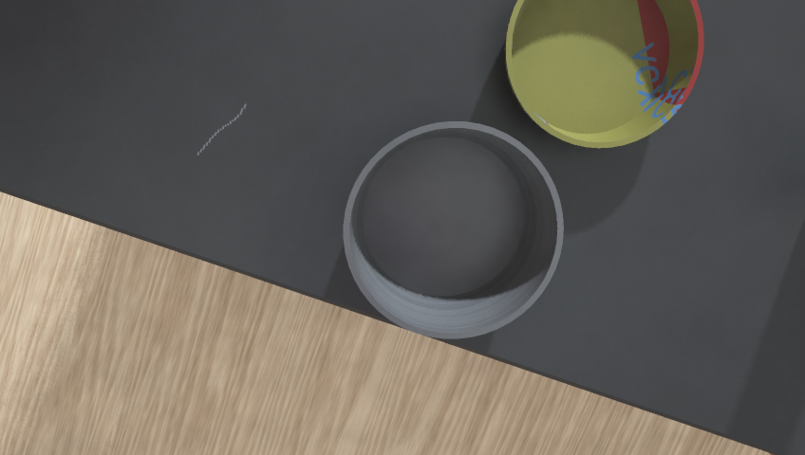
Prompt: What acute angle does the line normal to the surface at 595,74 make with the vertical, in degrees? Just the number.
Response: 0

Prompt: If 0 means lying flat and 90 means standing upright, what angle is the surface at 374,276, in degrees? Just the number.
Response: 84

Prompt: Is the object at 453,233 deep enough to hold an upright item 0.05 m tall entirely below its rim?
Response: no

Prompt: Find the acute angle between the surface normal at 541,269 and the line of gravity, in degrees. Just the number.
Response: 88

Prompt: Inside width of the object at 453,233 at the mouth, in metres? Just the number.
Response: 0.06

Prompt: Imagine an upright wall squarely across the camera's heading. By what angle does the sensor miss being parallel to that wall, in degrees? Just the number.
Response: 81

